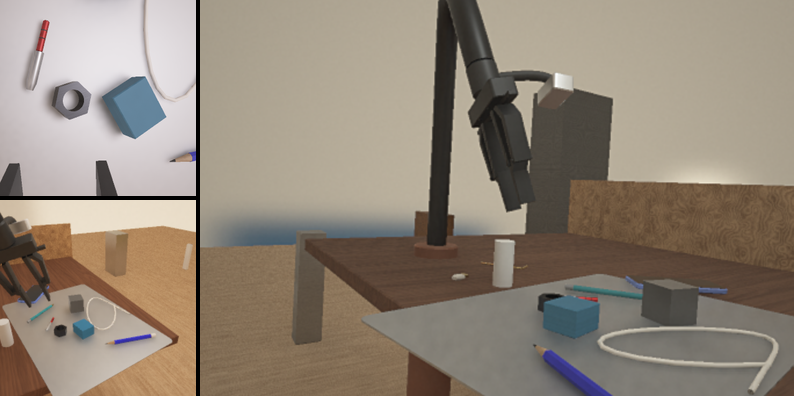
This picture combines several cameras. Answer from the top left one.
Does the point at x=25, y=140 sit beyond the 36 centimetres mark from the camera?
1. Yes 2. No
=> 2
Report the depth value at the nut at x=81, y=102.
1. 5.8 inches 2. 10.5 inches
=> 2
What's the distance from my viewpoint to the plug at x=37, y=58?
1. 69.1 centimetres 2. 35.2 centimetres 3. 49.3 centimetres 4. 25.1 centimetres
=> 4
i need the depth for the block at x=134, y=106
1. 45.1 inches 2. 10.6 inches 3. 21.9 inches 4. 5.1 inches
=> 2
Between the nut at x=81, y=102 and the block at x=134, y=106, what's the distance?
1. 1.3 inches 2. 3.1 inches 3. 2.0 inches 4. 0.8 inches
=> 3
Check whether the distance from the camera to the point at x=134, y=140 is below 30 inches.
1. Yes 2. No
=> 1
